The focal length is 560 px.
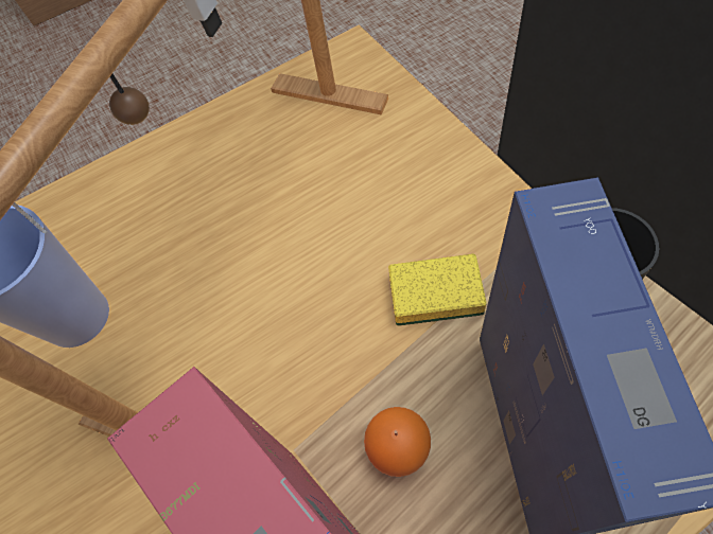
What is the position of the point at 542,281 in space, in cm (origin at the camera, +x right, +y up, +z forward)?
(10.9, -0.8, 32.3)

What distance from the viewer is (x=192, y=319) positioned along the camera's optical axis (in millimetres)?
626

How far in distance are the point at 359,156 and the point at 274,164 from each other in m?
0.109

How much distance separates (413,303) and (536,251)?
256mm

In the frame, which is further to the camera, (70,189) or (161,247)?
(70,189)

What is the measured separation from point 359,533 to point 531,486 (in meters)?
0.159

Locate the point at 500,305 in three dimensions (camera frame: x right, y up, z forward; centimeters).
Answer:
(11.7, -3.1, 44.9)

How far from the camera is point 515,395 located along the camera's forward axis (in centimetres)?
45.0

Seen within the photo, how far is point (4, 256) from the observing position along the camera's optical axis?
41.1 cm

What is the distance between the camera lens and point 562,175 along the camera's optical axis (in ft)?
3.953

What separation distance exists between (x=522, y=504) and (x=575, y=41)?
2.627 feet

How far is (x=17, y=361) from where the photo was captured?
0.360 metres

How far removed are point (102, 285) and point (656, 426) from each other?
23.23 inches

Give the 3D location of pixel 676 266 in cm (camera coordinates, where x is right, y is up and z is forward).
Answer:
(61.1, 0.1, 104.6)

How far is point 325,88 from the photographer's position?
2.429 feet

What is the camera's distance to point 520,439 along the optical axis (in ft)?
1.502

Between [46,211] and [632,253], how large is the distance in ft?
2.262

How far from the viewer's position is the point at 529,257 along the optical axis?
0.342 metres

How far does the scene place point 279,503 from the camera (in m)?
0.274
